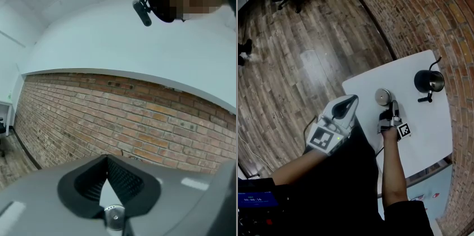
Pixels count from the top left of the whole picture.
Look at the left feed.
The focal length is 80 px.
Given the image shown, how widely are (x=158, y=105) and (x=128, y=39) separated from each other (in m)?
0.59

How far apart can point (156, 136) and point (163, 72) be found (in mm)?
438

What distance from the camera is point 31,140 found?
90.8 cm

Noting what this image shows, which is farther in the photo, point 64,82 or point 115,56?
point 64,82

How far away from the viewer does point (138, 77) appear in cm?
57.4

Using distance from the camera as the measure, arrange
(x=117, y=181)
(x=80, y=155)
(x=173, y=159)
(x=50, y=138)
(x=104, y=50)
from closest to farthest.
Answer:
(x=117, y=181)
(x=173, y=159)
(x=104, y=50)
(x=80, y=155)
(x=50, y=138)

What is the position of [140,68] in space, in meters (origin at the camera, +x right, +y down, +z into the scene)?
(0.154, -0.328, 0.514)

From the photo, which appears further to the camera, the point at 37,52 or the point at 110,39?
the point at 37,52

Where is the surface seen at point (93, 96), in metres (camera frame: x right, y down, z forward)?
(-0.223, -0.191, 0.727)

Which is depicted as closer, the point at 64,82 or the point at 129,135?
the point at 129,135

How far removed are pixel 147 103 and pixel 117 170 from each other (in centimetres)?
60.8

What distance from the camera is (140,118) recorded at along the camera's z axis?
0.63m

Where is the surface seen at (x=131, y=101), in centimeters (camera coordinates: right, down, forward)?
(10.7, -12.3, 65.1)

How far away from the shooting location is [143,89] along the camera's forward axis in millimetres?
639

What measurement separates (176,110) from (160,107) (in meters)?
0.13

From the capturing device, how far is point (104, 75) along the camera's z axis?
2.362 ft

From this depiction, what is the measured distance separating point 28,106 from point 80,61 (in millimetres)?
1330

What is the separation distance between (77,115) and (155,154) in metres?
0.73

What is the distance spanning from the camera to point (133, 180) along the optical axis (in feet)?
0.22

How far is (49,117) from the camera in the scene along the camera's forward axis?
0.83 meters

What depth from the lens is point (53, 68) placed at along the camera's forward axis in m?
0.72

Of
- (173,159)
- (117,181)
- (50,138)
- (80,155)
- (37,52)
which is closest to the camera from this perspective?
(117,181)

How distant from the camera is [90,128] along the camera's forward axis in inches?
27.72
